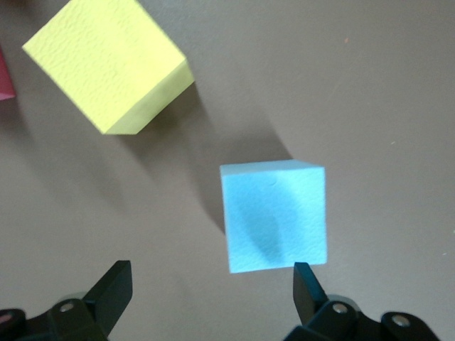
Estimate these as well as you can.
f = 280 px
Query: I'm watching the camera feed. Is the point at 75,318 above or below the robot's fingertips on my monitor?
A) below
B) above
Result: A) below
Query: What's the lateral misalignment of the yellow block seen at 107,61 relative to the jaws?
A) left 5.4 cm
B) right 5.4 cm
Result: A) left 5.4 cm
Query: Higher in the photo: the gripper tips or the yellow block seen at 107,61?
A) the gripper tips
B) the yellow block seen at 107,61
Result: B) the yellow block seen at 107,61
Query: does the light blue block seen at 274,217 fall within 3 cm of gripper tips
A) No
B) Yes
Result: A) No
